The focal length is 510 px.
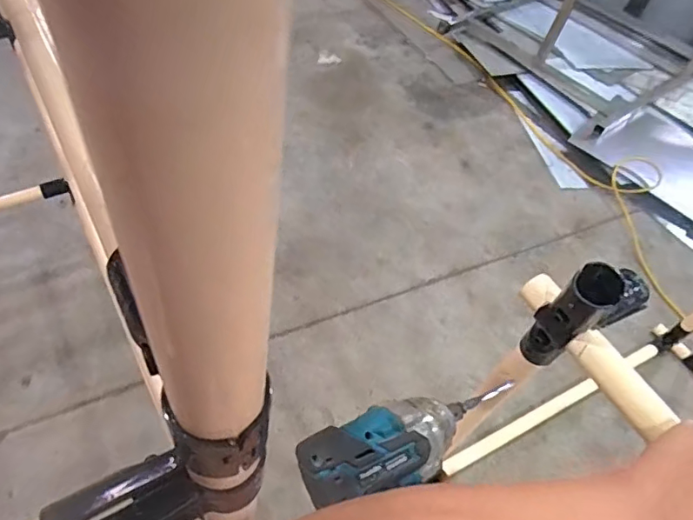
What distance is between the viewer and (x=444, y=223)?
1385 millimetres

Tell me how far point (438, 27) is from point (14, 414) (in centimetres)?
175.9

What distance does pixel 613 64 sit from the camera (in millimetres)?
1953

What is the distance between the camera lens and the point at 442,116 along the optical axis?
167.1 centimetres

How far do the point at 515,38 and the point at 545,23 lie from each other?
6.29 inches

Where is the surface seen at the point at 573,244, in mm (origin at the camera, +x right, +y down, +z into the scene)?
(615, -41, 1449)

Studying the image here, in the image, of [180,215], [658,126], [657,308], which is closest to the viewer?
[180,215]

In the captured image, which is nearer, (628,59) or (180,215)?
(180,215)

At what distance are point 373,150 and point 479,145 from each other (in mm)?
332

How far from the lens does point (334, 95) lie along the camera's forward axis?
181.0cm

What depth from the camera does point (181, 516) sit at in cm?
18.2

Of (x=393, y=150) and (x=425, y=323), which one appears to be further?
(x=393, y=150)

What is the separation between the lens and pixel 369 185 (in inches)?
57.03

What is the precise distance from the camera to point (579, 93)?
1.744 meters

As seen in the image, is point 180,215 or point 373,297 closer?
point 180,215

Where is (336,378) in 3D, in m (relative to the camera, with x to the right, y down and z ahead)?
(-0.024, 0.258, 1.109)

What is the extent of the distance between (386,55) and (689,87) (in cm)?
109.1

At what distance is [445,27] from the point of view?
6.110 feet

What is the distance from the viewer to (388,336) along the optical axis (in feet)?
3.883

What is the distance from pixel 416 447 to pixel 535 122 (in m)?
1.530

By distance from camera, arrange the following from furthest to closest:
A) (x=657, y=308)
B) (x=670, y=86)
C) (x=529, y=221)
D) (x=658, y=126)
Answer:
(x=670, y=86) → (x=658, y=126) → (x=529, y=221) → (x=657, y=308)

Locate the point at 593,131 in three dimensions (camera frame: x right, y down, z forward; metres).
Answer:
(0.765, -0.400, 1.662)

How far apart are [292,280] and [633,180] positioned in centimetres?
107.0
